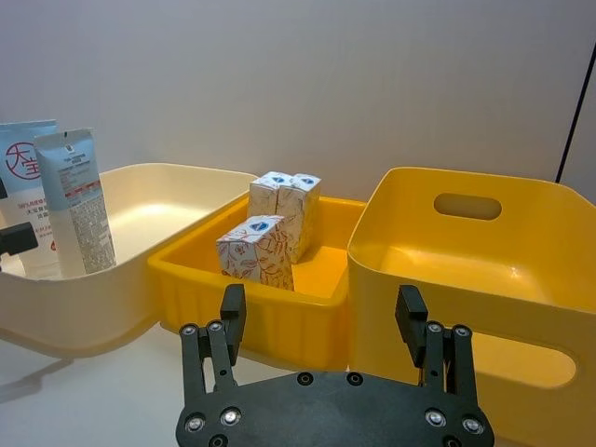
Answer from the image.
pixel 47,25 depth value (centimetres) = 61
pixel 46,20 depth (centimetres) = 60
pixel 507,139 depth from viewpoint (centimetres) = 43
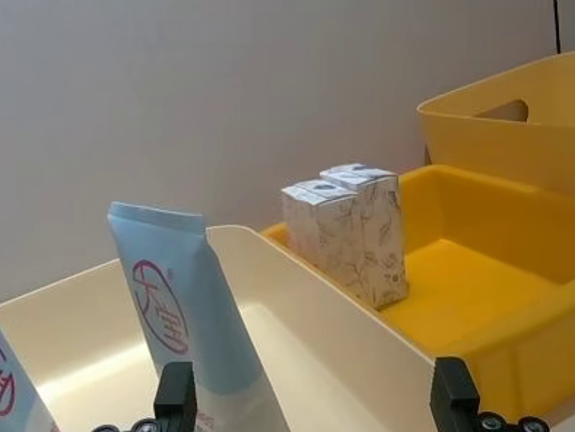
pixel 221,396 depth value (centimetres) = 20
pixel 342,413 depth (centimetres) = 33
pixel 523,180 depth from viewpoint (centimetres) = 41
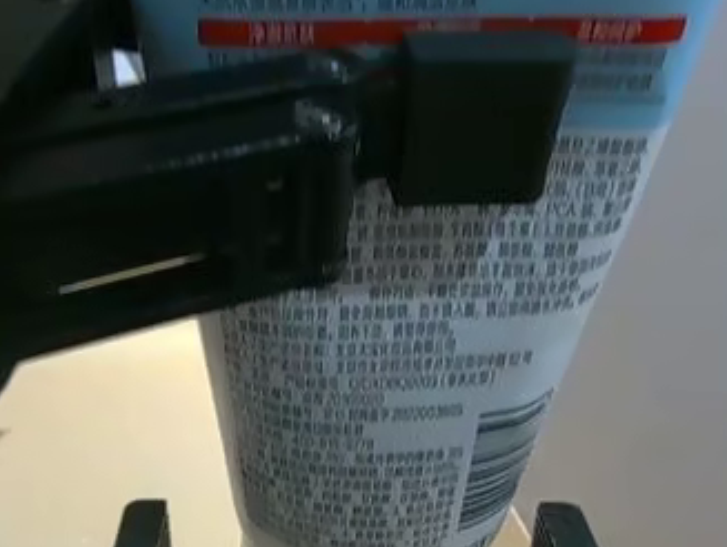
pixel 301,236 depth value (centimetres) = 9
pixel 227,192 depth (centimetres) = 9
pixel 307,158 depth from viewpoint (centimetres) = 9
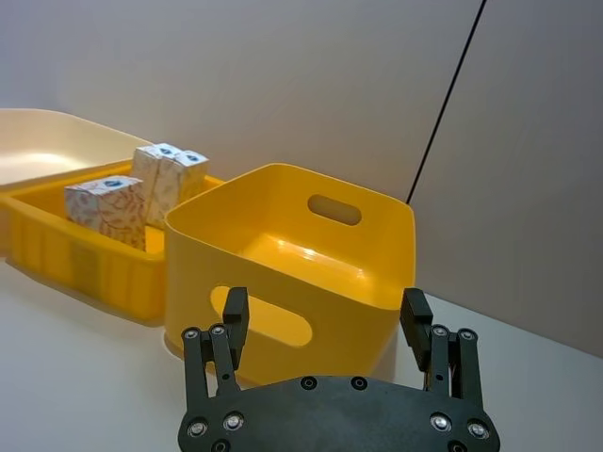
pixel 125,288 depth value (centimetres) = 33
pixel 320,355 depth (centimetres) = 27
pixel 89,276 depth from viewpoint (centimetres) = 34
